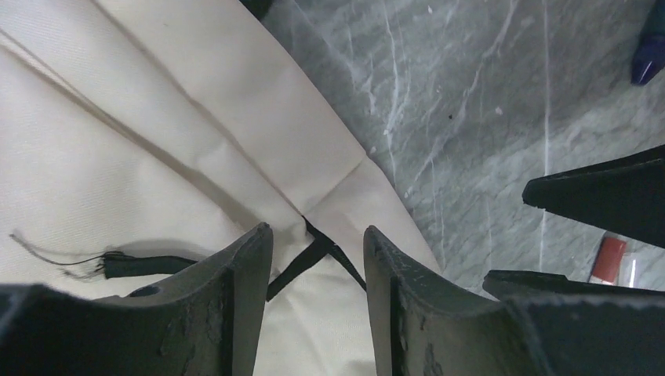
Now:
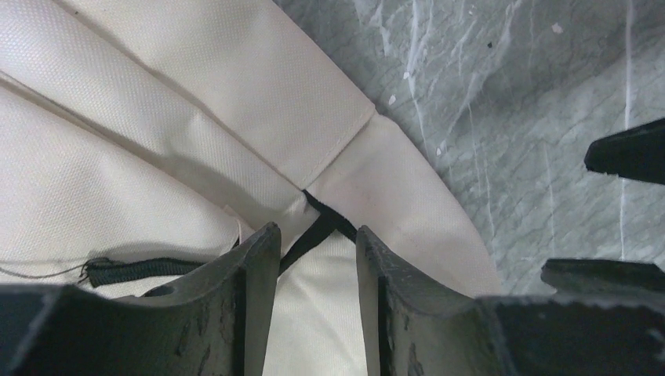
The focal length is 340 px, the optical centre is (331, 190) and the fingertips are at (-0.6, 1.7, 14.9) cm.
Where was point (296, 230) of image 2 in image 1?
[293, 251]
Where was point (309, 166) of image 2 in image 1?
[310, 195]
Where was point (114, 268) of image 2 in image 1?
[127, 261]
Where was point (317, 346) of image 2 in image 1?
[296, 357]
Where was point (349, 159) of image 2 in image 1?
[342, 193]
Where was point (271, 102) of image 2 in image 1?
[285, 140]
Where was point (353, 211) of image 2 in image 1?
[342, 238]
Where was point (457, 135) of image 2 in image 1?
[421, 183]
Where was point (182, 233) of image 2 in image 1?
[196, 235]
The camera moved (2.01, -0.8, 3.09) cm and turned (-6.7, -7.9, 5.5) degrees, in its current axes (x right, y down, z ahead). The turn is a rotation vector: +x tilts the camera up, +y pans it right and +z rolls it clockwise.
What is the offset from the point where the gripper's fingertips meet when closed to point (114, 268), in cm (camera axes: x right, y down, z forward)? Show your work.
In image 1: (127, 261)
Lens distortion: small
With the camera's turn undone = (127, 261) rotated by (6.7, 7.9, -5.5) degrees = (194, 232)
Disparity in x = 194 - 114 = 80 px
Pixels from centre = 194 - 331 = -137 px
Depth = (focal length × move right - pixels from centre × move ahead) / disparity = (340 × 2.01 - (-137) × 3.09) / 80 = (683.4 - (-423.33)) / 80 = 1106.73 / 80 = 13.8 cm
Right of the camera = (x - centre x) × depth / focal length = (114 - 331) × 13.8 / 340 = -8.8 cm
Down from the camera = (y - centre y) × depth / focal length = (268 - 190) × 13.8 / 340 = 3.2 cm
From the fingertips = (right, down, depth) - fingertips = (-8.8, 3.2, 13.8) - (-0.6, 1.7, 14.9) = (-8.2, 1.5, -1.1) cm
Is that point where the fingertips would close? no
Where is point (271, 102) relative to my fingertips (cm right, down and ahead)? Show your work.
In image 1: (285, 140)
Lens distortion: small
With the camera's turn undone = (285, 140) rotated by (6.7, 7.9, -5.5) degrees = (325, 102)
Disparity in x = 325 - 271 = 54 px
Pixels from centre = 325 - 331 = -6 px
Depth = (focal length × move right - pixels from centre × move ahead) / disparity = (340 × 2.01 - (-6) × 3.09) / 54 = (683.4 - (-18.54)) / 54 = 701.94 / 54 = 13.0 cm
Right of the camera = (x - centre x) × depth / focal length = (271 - 331) × 13.0 / 340 = -2.3 cm
Down from the camera = (y - centre y) × depth / focal length = (102 - 190) × 13.0 / 340 = -3.4 cm
From the fingertips = (right, down, depth) - fingertips = (-2.3, -3.4, 13.0) - (-0.6, 1.7, 14.9) = (-1.7, -5.1, -1.9) cm
Is that point where the fingertips would close? no
